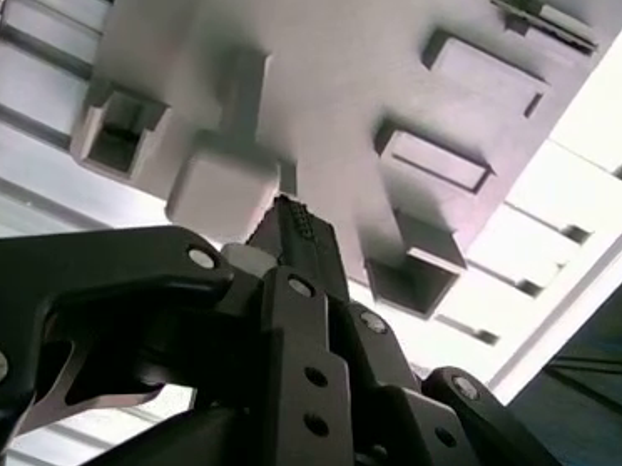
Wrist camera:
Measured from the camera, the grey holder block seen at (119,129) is 0.321 m away.
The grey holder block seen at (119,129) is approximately 0.036 m in width.
